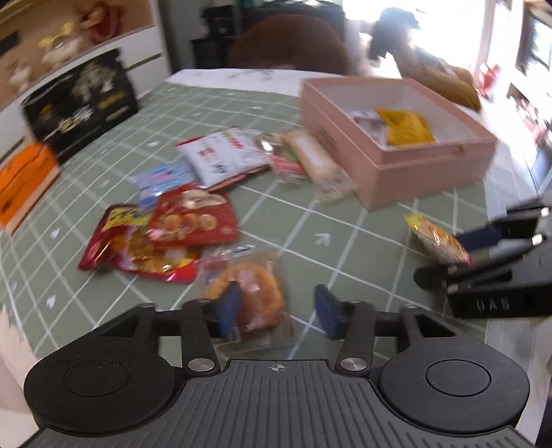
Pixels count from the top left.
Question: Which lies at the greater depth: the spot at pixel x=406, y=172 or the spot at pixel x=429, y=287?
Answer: the spot at pixel x=406, y=172

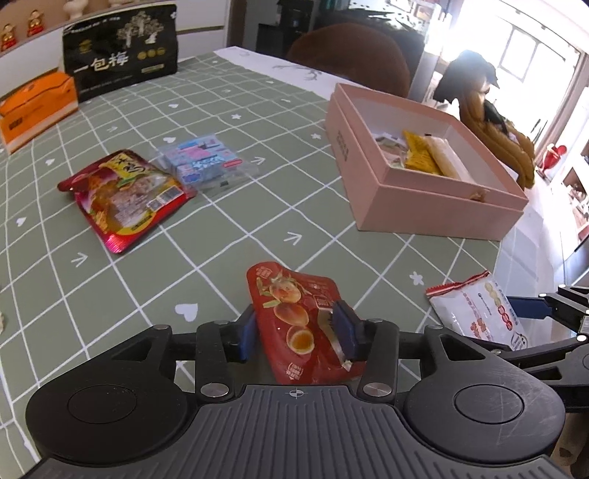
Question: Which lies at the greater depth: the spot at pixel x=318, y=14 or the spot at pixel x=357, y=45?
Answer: the spot at pixel x=318, y=14

